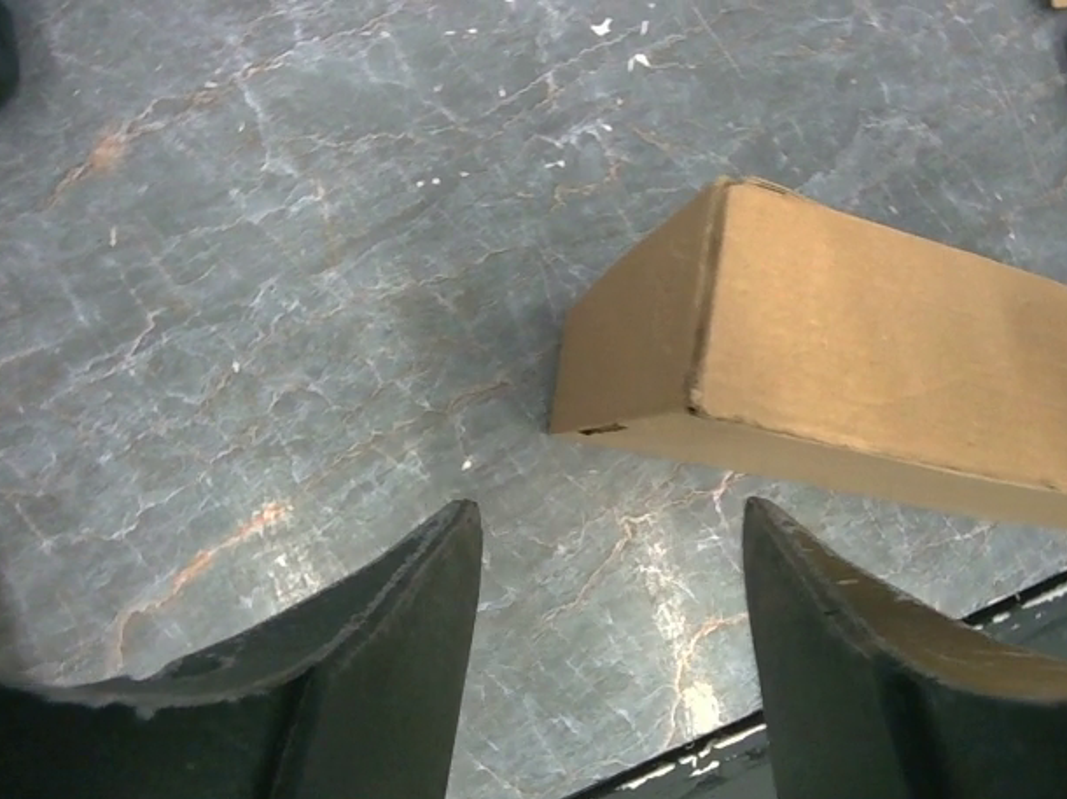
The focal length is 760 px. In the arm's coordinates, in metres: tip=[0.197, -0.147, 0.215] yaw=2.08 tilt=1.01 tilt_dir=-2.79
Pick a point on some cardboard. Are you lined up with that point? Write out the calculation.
Cardboard: at (805, 348)
Where the gripper would land if lowered vertically: (499, 510)
Gap right in the image ≈ 0.053 m
Gap up in the image ≈ 0.040 m
Image right, in the arm's axes = (cos(yaw), sin(yaw)) = (cos(2.08), sin(2.08)) = (-0.487, 0.873)
Image up, in the arm's axes = (-sin(yaw), cos(yaw)) = (-0.873, -0.487)
Move = gap right × image right + gap up × image up = 0.053 × (-0.487, 0.873) + 0.040 × (-0.873, -0.487) = (-0.061, 0.027) m
Goal = tip + move = (0.197, -0.147) + (-0.061, 0.027) = (0.136, -0.120) m
Length of the move = √((-0.061)² + 0.027²) = 0.067 m
Lined up (within 0.02 m)? 0.067 ≥ 0.02, so no
